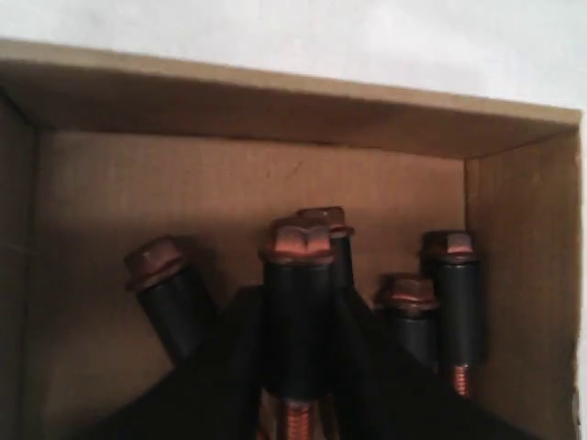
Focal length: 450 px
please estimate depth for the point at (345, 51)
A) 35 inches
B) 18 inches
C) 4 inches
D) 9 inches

D

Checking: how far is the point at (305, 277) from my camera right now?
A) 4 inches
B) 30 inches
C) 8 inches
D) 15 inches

A

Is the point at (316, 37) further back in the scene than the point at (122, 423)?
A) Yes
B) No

A

